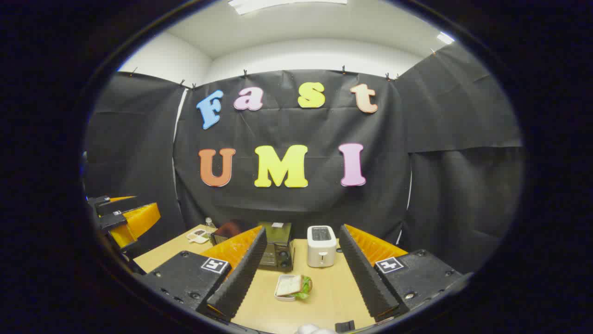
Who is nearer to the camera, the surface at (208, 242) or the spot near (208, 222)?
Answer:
spot near (208, 222)
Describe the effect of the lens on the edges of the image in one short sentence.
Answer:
The fisheye lens leaves a dark, rounded border around the view.
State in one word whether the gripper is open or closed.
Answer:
Open
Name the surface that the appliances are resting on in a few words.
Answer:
A light wooden table
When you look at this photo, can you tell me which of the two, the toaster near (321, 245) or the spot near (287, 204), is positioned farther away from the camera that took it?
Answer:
spot near (287, 204)
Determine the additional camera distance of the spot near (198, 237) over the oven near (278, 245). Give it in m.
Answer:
0.222
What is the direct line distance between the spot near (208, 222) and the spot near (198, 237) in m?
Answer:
0.320
